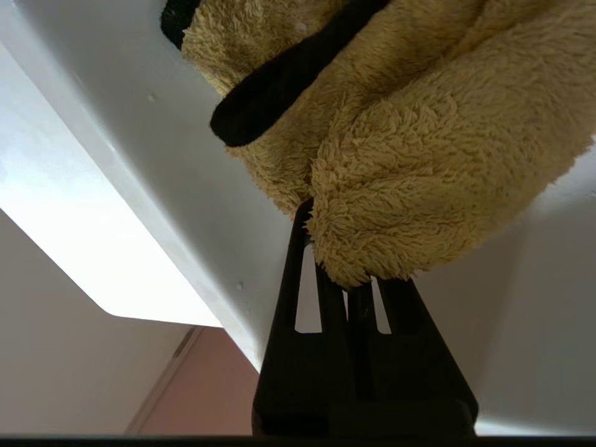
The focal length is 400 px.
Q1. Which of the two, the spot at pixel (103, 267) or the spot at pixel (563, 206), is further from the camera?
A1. the spot at pixel (103, 267)

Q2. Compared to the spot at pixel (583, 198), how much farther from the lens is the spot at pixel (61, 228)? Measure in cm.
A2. roughly 12.1 cm

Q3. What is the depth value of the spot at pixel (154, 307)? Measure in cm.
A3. roughly 32.9 cm

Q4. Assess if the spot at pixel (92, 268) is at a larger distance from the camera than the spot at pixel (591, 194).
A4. yes

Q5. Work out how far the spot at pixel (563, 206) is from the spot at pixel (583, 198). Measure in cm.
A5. roughly 0.8 cm

